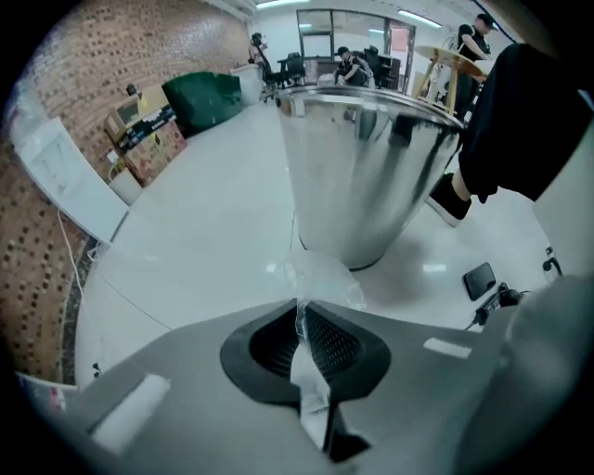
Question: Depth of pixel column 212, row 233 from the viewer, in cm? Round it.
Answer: ~42 cm

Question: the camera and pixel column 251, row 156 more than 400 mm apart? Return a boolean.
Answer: true

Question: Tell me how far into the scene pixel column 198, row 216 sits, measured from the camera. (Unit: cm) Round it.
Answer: ~47 cm

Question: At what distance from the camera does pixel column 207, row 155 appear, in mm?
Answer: ~786 mm

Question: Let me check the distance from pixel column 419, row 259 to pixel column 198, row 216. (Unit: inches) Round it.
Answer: ~30 in

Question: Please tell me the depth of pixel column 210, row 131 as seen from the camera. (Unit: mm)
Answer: ~1200 mm

